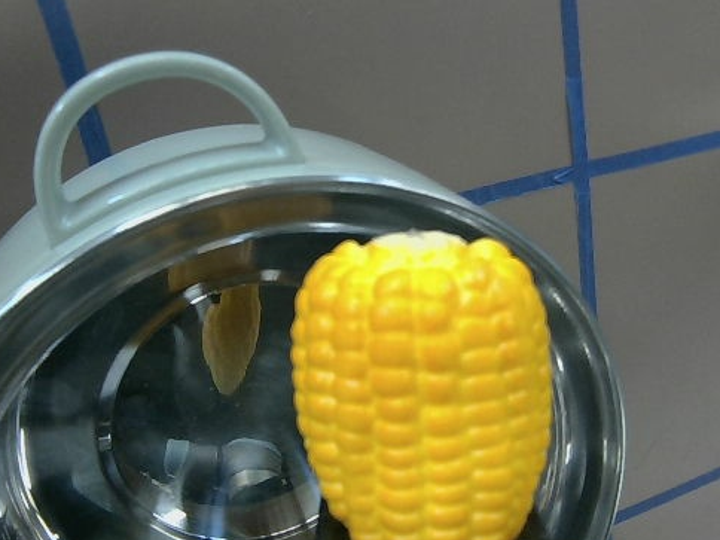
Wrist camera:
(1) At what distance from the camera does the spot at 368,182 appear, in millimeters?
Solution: 192 mm
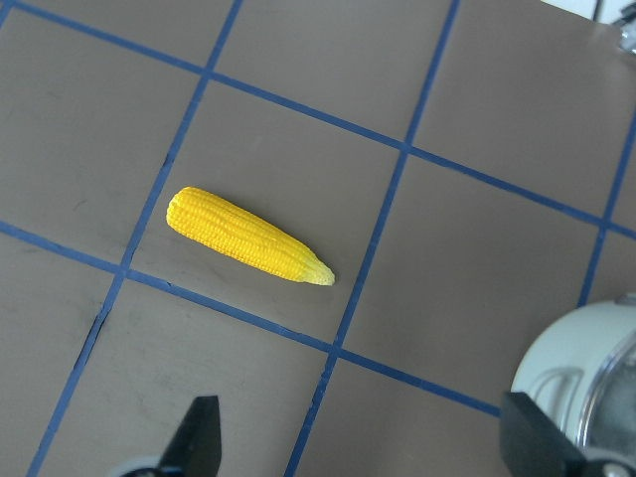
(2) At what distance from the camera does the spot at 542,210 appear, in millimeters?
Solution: 501 mm
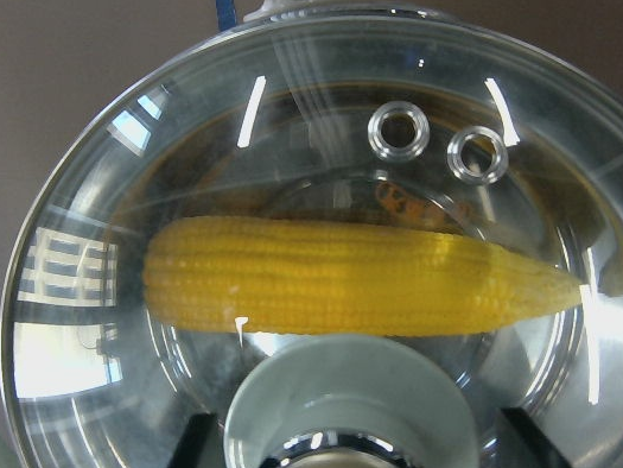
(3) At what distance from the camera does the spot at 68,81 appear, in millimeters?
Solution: 307 mm
